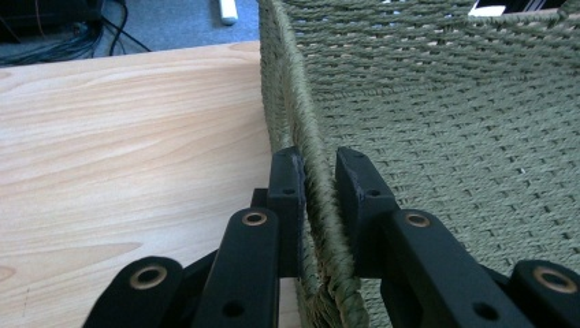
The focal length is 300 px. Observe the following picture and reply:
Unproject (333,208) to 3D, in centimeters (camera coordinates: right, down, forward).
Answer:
(1.3, 1.3, 8.7)

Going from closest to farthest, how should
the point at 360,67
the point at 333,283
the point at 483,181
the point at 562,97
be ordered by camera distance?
the point at 333,283, the point at 483,181, the point at 360,67, the point at 562,97

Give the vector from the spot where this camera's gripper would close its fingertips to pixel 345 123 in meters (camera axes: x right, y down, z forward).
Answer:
(0.035, -0.040, 0.127)

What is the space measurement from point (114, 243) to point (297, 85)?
156mm

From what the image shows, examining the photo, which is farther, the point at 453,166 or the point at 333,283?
the point at 453,166

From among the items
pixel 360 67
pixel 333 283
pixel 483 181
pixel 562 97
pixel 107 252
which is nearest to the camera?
pixel 333 283

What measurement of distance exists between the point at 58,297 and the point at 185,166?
10.7 centimetres

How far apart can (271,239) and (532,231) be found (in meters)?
0.211

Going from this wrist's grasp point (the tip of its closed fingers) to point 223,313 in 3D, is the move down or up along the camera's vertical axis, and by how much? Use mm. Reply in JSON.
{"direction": "down", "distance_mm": 17}

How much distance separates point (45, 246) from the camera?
186mm

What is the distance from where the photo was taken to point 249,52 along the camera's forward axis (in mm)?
300

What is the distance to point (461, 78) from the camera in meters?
0.269

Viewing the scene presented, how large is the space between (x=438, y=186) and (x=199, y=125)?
0.190 metres

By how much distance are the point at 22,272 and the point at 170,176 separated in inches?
3.93

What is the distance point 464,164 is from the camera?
0.223m

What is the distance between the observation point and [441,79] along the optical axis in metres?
0.267

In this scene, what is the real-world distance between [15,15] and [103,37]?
10.75 inches

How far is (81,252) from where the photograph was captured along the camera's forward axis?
184 millimetres

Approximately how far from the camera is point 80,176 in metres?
0.214

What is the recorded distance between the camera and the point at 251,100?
0.863 feet

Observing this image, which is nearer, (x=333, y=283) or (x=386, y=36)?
(x=333, y=283)

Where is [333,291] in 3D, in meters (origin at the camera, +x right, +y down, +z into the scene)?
(0.011, 0.032, 0.075)

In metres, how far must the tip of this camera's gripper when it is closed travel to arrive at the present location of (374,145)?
0.131

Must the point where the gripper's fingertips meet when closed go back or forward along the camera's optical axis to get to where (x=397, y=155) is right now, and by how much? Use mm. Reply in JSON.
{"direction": "forward", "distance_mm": 111}

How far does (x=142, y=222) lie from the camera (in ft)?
0.646

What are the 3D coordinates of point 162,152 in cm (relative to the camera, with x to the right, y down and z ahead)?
(-9.9, -0.9, 22.8)

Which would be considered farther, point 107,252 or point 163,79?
point 163,79
